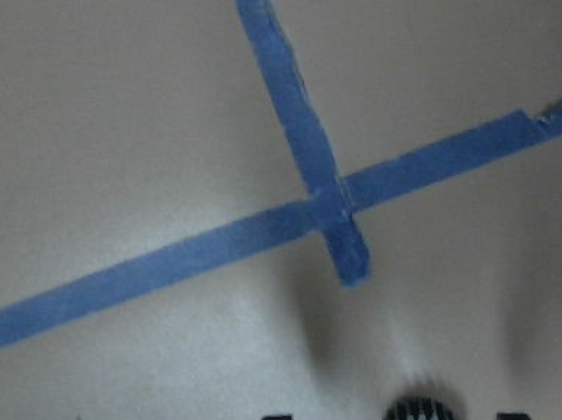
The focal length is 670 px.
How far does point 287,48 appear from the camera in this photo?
0.17 metres

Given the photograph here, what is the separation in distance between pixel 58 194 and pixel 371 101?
0.282ft

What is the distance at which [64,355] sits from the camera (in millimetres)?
190

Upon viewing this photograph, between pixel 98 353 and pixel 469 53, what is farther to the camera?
pixel 98 353

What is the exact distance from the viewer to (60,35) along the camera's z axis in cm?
17.9

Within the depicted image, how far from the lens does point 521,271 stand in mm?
172

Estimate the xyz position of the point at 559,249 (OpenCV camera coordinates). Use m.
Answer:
(0.073, 0.010, 0.171)

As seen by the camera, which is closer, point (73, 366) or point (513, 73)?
point (513, 73)

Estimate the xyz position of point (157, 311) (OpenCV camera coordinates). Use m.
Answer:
(-0.033, 0.027, 0.185)

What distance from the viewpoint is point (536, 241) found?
6.73 inches

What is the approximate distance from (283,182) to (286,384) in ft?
0.18

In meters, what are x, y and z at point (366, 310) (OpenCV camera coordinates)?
(0.023, 0.027, 0.179)

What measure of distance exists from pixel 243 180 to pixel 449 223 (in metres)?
0.06

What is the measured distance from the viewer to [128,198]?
18.3 centimetres

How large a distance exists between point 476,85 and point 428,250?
4.5cm

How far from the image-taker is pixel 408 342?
0.18 metres

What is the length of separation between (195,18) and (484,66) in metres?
0.07

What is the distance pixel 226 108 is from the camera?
0.18 m

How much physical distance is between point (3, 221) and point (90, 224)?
0.02m

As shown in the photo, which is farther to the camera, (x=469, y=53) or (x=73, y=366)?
(x=73, y=366)

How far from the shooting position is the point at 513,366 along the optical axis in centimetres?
17.6
